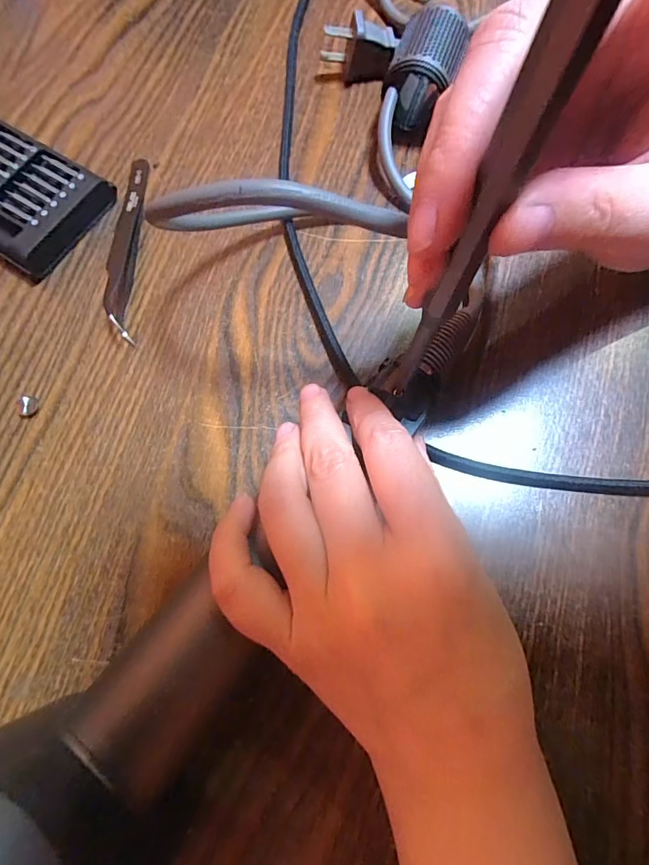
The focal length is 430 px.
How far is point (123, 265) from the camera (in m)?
0.226
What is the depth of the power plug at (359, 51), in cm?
24.8
